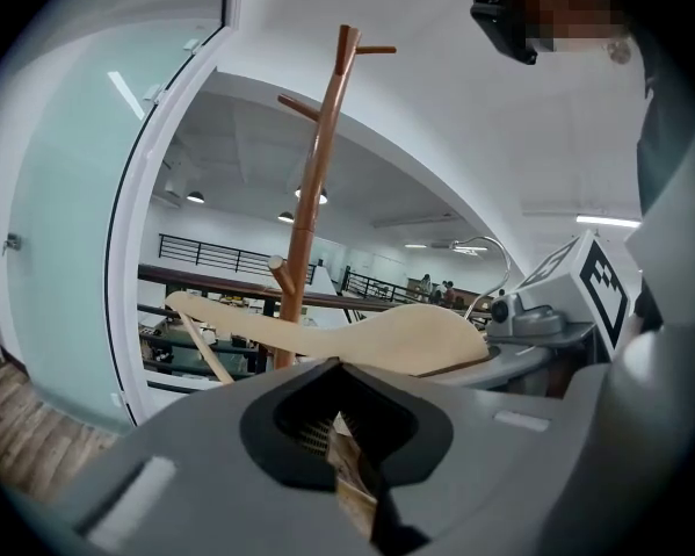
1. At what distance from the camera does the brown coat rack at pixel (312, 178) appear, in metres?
0.23 meters
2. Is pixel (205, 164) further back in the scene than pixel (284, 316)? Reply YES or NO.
YES
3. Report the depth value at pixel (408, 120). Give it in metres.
1.18 meters
